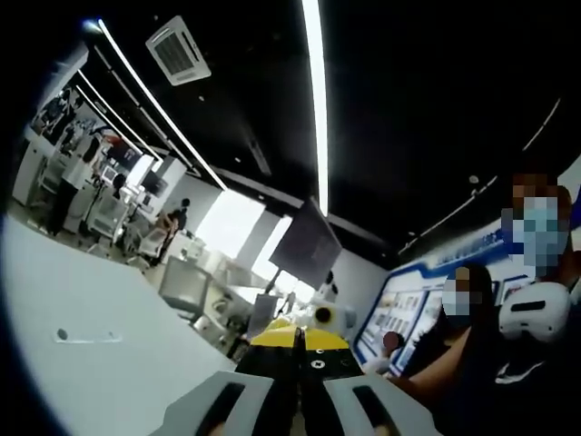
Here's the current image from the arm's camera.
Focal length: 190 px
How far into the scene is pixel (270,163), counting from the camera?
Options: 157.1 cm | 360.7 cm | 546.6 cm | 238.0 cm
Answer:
360.7 cm
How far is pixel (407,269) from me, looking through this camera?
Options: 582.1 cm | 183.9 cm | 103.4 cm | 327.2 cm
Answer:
327.2 cm
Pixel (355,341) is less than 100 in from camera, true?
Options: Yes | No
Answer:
No
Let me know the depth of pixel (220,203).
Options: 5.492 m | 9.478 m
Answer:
5.492 m
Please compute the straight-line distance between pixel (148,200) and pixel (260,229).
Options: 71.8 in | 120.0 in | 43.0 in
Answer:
120.0 in
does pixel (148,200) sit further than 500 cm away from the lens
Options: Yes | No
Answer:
No
